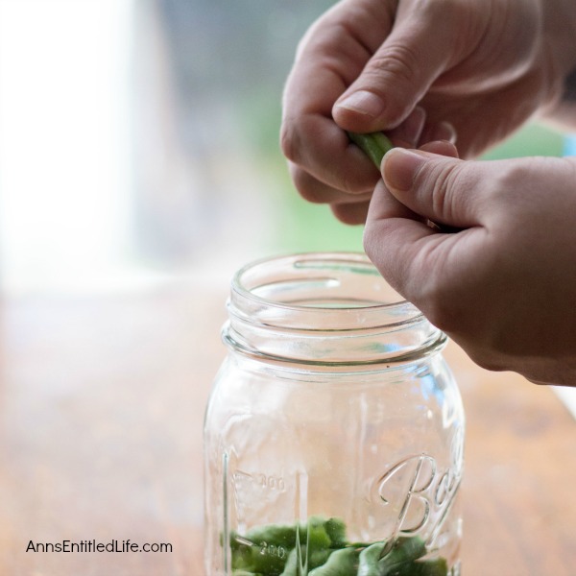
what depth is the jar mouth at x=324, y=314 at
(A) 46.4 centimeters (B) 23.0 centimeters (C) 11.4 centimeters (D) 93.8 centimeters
A
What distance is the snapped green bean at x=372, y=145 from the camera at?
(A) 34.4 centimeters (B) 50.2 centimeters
B
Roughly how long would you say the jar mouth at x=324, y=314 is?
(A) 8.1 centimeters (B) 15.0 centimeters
A
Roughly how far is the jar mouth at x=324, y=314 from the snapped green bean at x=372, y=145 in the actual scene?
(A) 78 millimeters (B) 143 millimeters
A
